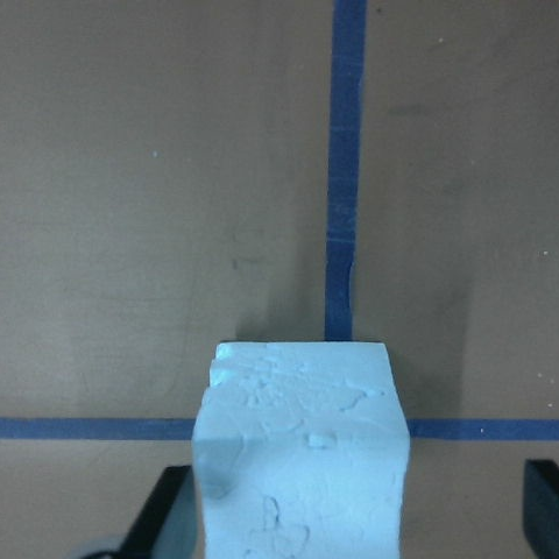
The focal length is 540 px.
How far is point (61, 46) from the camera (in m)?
0.164
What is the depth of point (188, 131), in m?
0.173
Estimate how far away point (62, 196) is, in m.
0.179
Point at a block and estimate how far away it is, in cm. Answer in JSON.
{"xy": [302, 436], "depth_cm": 14.6}
